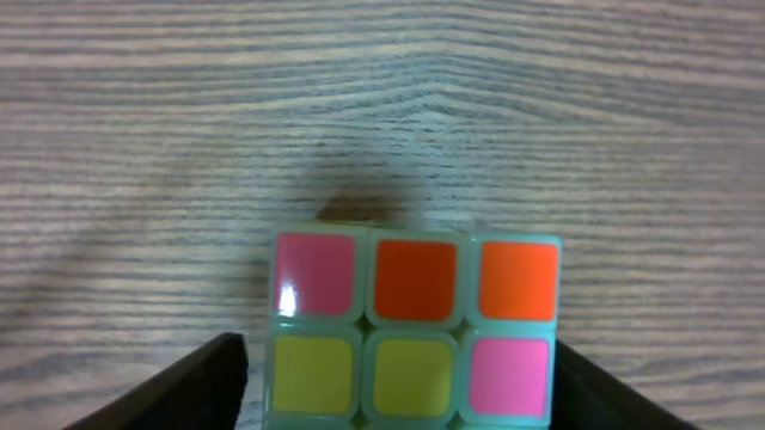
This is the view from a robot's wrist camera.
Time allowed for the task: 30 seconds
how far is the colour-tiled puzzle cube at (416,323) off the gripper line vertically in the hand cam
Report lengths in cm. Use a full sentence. Looking through the wrist camera, the vertical separation between the gripper's forward line and the colour-tiled puzzle cube at (416,323) is 2.3 cm up.
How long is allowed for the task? 30 seconds
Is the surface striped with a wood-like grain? Yes, it is.
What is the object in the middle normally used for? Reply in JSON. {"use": "twisting and solving as a puzzle"}
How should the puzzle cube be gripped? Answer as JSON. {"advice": "Grip it evenly on two opposite sides, gently enough not to twist its layers."}
